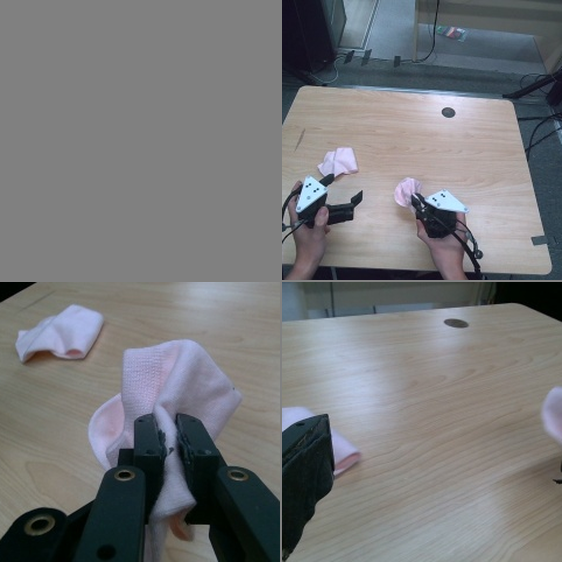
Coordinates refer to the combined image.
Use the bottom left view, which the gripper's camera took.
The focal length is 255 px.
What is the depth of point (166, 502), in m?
0.070
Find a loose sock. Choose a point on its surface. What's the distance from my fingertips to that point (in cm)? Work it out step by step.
Where the fingertips would meet: pixel (165, 436), depth ~ 11.2 cm
Loose sock: pixel (61, 331), depth ~ 30.1 cm
Forward = object depth - fingertip depth = 30.1 - 11.2 = 18.9 cm
Right of the fingertips ~ -10.9 cm
Down from the fingertips ~ -11.4 cm
Distance = sqrt(forward**2 + right**2 + down**2) = sqrt(18.9**2 + (-10.9)**2 + (-11.4)**2) = 24.6 cm
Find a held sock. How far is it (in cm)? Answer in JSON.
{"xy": [179, 381], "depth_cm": 9.2}
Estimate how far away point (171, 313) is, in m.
0.328
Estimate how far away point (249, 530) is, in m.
0.049
